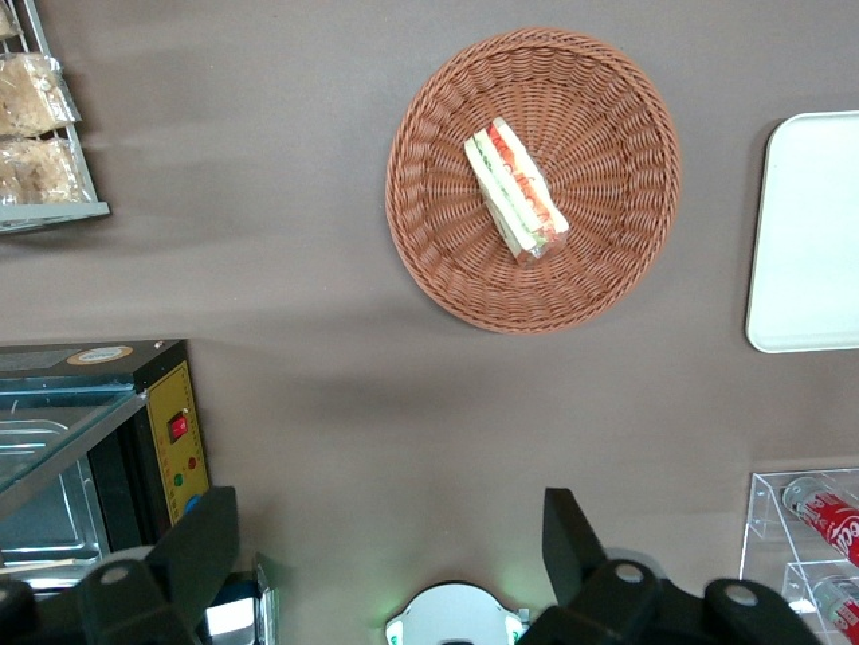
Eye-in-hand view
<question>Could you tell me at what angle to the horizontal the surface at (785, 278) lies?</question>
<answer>About 0°</answer>
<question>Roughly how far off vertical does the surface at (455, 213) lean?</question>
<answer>About 88°</answer>
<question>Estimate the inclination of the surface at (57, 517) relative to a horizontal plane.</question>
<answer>About 4°</answer>
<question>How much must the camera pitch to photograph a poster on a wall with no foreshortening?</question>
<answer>About 75°</answer>
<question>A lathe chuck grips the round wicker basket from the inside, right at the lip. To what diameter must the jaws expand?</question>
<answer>About 0.28 m</answer>
